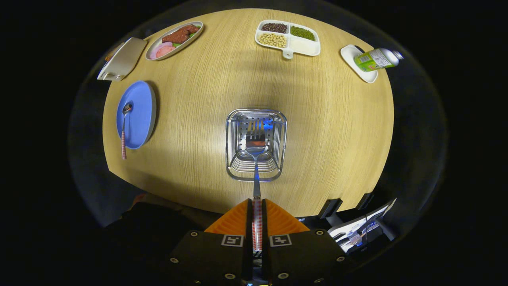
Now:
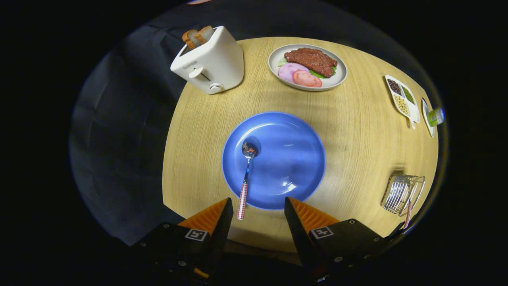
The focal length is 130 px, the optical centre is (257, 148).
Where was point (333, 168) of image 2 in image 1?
[169, 110]
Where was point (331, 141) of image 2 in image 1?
[169, 89]
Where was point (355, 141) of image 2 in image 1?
[187, 84]
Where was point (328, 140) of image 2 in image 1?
[167, 88]
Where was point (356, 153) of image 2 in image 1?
[188, 94]
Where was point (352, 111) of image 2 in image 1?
[192, 60]
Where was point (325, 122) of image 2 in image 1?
[167, 76]
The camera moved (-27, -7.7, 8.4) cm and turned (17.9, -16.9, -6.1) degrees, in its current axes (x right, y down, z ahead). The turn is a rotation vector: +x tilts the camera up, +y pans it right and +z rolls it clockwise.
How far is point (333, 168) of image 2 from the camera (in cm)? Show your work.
Match in image 1: (169, 110)
Lens distortion: too large to triangulate
Depth by eye: about 22.8 cm
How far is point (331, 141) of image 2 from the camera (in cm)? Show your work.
Match in image 1: (169, 89)
Lens distortion: too large to triangulate
Depth by eye: about 23.5 cm
